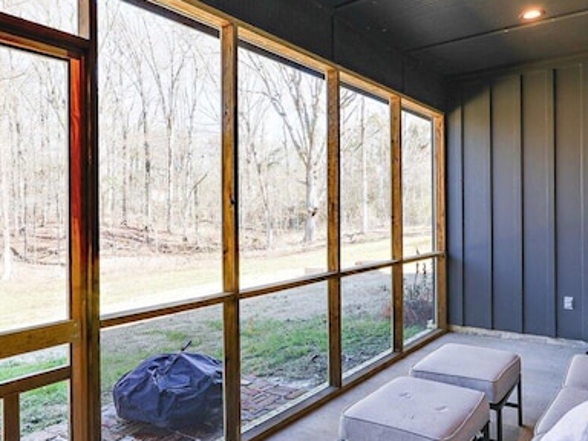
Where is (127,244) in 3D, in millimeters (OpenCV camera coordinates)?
(-825, 121, 2456)

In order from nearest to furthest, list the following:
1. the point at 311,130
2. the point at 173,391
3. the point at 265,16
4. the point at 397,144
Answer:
1. the point at 173,391
2. the point at 265,16
3. the point at 311,130
4. the point at 397,144

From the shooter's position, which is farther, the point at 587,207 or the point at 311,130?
the point at 587,207

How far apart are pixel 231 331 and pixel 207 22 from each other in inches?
73.2

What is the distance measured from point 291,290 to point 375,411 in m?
1.40

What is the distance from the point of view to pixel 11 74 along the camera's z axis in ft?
6.82

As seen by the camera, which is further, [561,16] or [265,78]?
[561,16]

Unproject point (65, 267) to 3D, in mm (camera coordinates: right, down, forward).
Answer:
(-1021, 211, 2211)

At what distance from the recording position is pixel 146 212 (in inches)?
100

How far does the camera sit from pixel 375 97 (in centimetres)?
466

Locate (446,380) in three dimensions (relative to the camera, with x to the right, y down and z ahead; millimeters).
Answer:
(910, 954, 2813)

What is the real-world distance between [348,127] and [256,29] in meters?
1.40

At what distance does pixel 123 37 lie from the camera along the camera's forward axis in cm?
249

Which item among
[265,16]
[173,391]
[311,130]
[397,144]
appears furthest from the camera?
[397,144]

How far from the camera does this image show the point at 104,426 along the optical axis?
7.70 feet

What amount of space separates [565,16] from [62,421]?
4.58 metres

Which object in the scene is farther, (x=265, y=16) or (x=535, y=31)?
(x=535, y=31)

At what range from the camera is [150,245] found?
2.57 meters

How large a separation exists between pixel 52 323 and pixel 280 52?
92.6 inches

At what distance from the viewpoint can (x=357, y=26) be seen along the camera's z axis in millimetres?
4159

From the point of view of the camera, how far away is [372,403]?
92.0 inches

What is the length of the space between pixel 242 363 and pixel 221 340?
0.80ft

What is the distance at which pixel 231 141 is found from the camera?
2.96 meters
